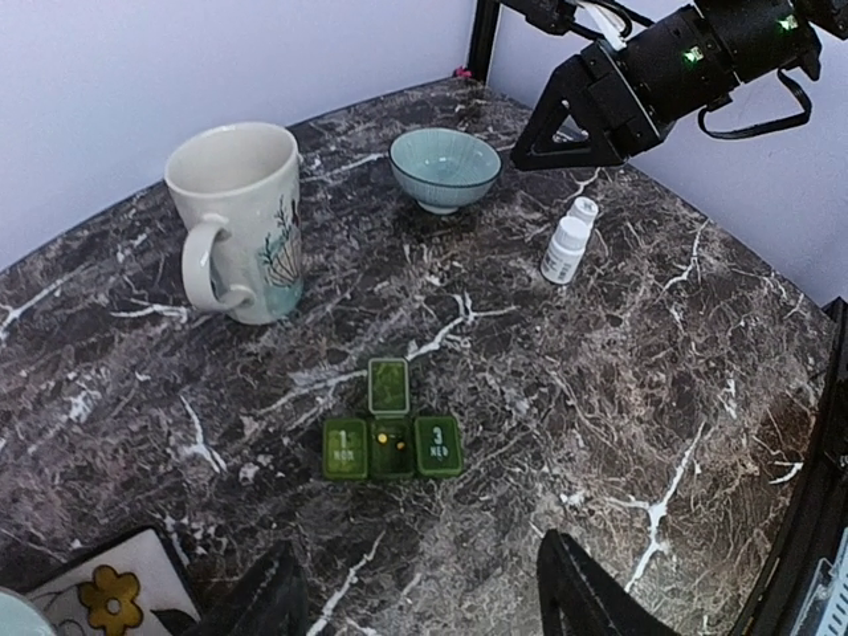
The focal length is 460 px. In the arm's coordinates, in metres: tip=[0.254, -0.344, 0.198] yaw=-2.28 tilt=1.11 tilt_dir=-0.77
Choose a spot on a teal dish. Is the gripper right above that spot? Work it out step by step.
Teal dish: pixel (445, 168)
Going straight down, the gripper lands at: (390, 607)
Offset right in the picture ≈ 0.050 m
Offset up in the picture ≈ 0.405 m
Picture right, in the arm's axes = (cos(yaw), sin(yaw)) = (cos(-2.28), sin(-2.28)) = (-0.651, -0.759)
Picture up, in the arm's axes = (-sin(yaw), cos(yaw)) = (0.759, -0.651)
Move = offset right × picture right + offset up × picture up = 0.050 × (-0.651, -0.759) + 0.405 × (0.759, -0.651) = (0.275, -0.302) m
Goal = tip + move = (0.254, -0.344) + (0.275, -0.302) = (0.529, -0.646) m
Distance to move = √(0.275² + (-0.302)²) = 0.408 m
Lined up (within 0.02 m)? 0.408 ≥ 0.02, so no
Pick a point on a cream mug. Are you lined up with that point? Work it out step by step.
Cream mug: pixel (231, 178)
Going straight down, the gripper lands at: (390, 607)
Offset right in the picture ≈ -0.129 m
Offset up in the picture ≈ 0.262 m
Picture right, in the arm's axes = (cos(yaw), sin(yaw)) = (cos(-2.28), sin(-2.28)) = (-0.651, -0.759)
Picture up, in the arm's axes = (-sin(yaw), cos(yaw)) = (0.759, -0.651)
Move = offset right × picture right + offset up × picture up = -0.129 × (-0.651, -0.759) + 0.262 × (0.759, -0.651) = (0.283, -0.073) m
Goal = tip + move = (0.254, -0.344) + (0.283, -0.073) = (0.537, -0.417) m
Distance to move = √(0.283² + (-0.073)²) = 0.292 m
Lined up (within 0.02 m)? 0.292 ≥ 0.02, so no
